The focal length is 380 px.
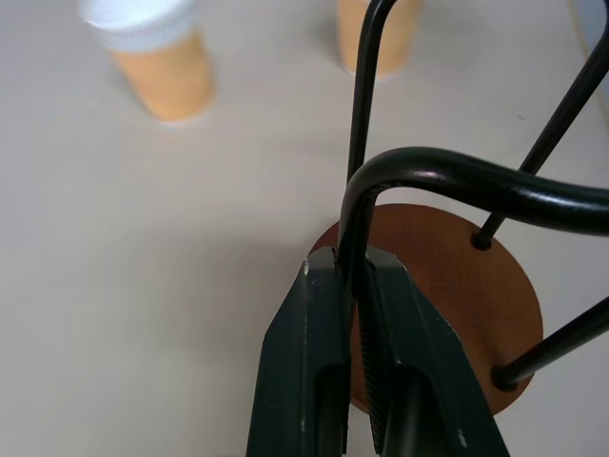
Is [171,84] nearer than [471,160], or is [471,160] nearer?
[471,160]

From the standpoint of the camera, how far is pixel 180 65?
0.864ft

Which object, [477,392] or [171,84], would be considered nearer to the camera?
[477,392]

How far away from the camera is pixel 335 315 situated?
0.220ft

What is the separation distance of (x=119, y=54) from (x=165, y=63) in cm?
2.9

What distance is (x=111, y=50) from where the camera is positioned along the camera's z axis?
25.0cm

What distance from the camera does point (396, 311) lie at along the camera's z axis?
0.067 m

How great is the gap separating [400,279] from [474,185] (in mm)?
26

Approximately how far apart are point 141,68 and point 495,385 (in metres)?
0.280

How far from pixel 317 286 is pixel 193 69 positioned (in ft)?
0.830

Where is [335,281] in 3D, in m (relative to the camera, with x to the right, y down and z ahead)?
(0.006, 0.010, 0.075)

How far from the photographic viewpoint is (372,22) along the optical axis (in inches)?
4.13

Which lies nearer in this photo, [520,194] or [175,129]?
[520,194]

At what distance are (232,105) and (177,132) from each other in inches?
2.01

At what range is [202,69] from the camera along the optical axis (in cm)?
28.2

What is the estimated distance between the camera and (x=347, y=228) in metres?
0.077

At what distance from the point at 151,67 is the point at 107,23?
1.38 inches

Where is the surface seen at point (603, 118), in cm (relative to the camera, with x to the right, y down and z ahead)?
(21.4, -8.0, 26.4)

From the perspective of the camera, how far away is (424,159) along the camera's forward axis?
6.0cm

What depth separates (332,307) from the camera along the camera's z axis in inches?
2.70

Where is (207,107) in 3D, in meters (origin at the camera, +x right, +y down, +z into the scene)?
(-0.080, -0.102, 0.308)
